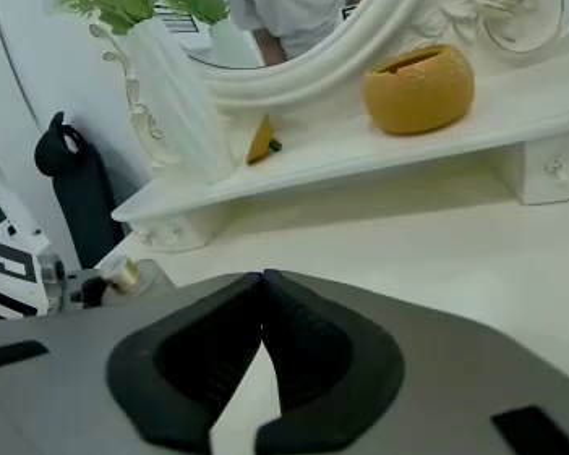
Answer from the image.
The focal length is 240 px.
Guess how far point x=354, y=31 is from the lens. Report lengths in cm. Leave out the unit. 19.3
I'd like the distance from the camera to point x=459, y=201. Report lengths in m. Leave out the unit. 0.224
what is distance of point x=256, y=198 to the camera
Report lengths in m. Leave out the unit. 0.401
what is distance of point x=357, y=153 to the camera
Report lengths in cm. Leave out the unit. 20.7
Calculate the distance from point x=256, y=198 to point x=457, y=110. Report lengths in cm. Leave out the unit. 30.8
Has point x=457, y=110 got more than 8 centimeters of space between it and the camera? Yes.
